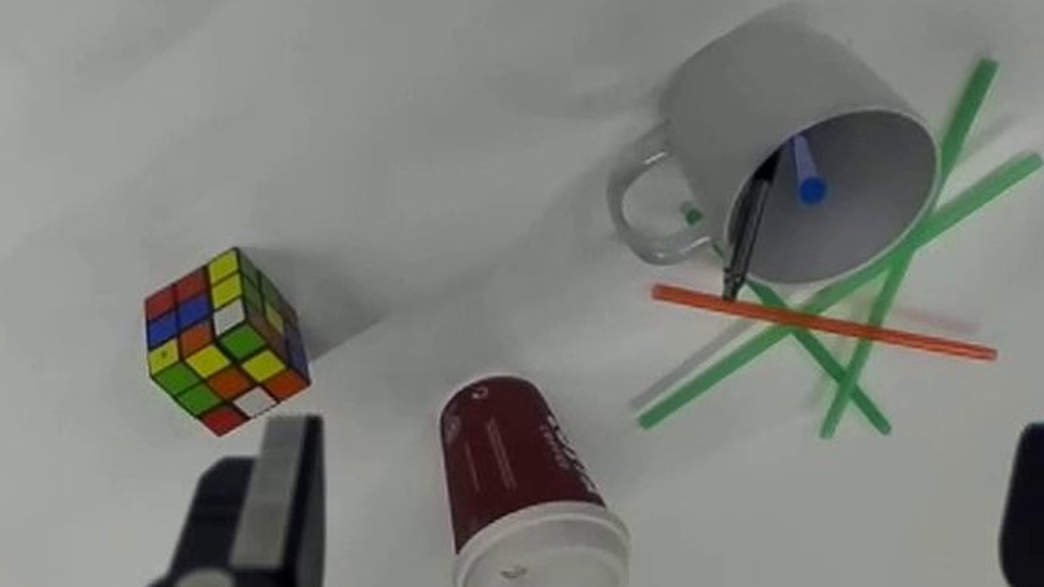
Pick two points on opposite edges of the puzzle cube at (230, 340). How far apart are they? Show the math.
Physical size ≈ 7.0 cm
Endpoints: (158, 383), (287, 307)
Apparent size = √((287 - 158)² + (383 - 307)²) = 150 px
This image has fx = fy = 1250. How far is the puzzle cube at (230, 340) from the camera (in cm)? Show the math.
Distance from the camera = focal length × physical size / apparent size = 1250 × 7.0 / 150 = 58.3 cm
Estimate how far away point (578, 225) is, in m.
0.616
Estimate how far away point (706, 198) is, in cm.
52.3
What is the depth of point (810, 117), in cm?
48.0
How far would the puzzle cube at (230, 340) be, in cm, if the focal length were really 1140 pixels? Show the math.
Distance from the camera = focal length × physical size / apparent size = 1140 × 7.0 / 150 = 53.2 cm
